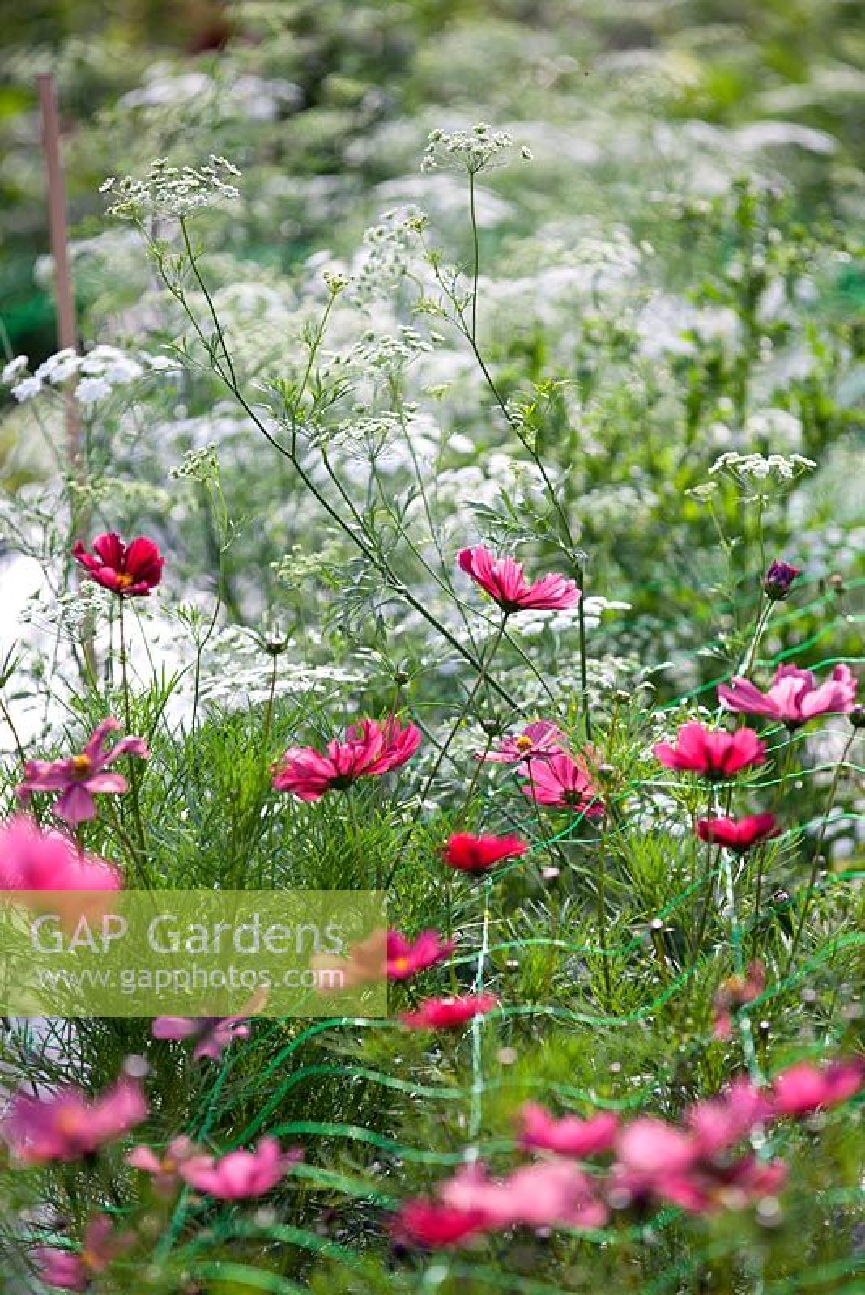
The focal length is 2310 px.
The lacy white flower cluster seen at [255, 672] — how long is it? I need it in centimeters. approximately 13 centimetres
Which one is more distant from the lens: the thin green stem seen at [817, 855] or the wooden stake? the wooden stake
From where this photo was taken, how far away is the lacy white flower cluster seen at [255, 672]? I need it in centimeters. approximately 187 centimetres
